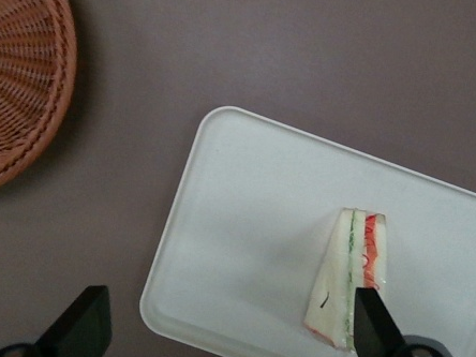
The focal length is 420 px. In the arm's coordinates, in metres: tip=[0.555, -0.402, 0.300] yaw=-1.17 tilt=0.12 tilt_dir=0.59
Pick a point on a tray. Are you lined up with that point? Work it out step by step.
Tray: at (265, 189)
Going straight down, the gripper lands at: (260, 194)
Gap right in the image: about 0.005 m
Gap up in the image: about 0.007 m
Image right, in the arm's axes = (cos(yaw), sin(yaw)) = (cos(-1.17), sin(-1.17)) = (0.390, -0.921)
Image up, in the arm's axes = (-sin(yaw), cos(yaw)) = (0.921, 0.390)
Move = gap right * image right + gap up * image up = 0.005 * (0.390, -0.921) + 0.007 * (0.921, 0.390) = (0.008, -0.002) m
Goal = tip + move = (0.555, -0.402) + (0.008, -0.002) = (0.563, -0.404) m
Distance to move = sqrt(0.008^2 + (-0.002)^2) = 0.008 m
Lined up (within 0.02 m)? 0.008 < 0.02, so yes
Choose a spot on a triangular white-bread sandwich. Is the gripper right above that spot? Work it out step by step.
Triangular white-bread sandwich: at (355, 258)
Going straight down, the gripper lands at: (260, 194)
Gap right in the image: about 0.095 m
Gap up in the image: about -0.058 m
Image right, in the arm's axes = (cos(yaw), sin(yaw)) = (cos(-1.17), sin(-1.17)) = (0.390, -0.921)
Image up, in the arm's axes = (-sin(yaw), cos(yaw)) = (0.921, 0.390)
Move = gap right * image right + gap up * image up = 0.095 * (0.390, -0.921) + (-0.058) * (0.921, 0.390) = (-0.016, -0.110) m
Goal = tip + move = (0.555, -0.402) + (-0.016, -0.110) = (0.539, -0.512) m
Distance to move = sqrt((-0.016)^2 + (-0.110)^2) = 0.111 m
Lined up (within 0.02 m)? 0.111 >= 0.02, so no
